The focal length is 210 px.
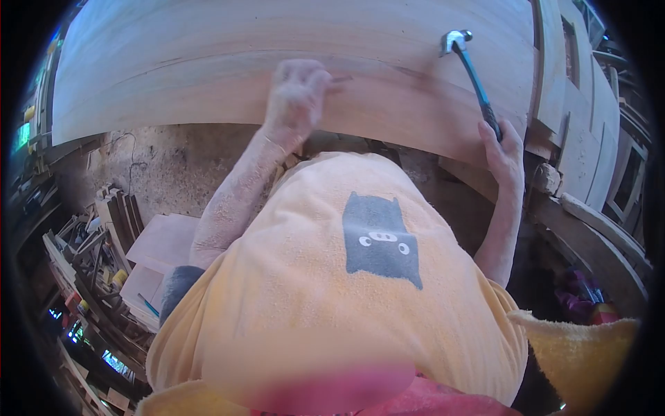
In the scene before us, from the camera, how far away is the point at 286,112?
270mm

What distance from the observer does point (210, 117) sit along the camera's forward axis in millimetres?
327

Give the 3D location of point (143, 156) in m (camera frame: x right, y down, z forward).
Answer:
(-1.595, -0.438, 1.201)

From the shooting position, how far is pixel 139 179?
1.289m

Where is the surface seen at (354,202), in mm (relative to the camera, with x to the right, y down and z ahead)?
(23, -7, 233)

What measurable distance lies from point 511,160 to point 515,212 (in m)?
0.088

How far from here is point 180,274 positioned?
192 millimetres

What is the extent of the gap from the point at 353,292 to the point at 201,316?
0.127 metres

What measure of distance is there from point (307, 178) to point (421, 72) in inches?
10.56

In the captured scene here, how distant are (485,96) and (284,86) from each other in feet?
1.074

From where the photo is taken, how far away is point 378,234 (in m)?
0.194

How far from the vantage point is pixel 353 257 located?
0.170m

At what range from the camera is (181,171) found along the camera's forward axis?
1.270 m

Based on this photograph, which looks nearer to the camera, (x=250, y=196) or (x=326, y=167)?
(x=326, y=167)

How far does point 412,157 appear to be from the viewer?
51.69 inches

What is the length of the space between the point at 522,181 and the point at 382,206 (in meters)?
0.273

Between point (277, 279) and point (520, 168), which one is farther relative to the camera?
point (520, 168)

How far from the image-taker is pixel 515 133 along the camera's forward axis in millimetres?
246

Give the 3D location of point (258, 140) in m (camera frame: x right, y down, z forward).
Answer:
(-0.114, -0.103, 0.299)

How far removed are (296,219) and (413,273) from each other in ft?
0.409
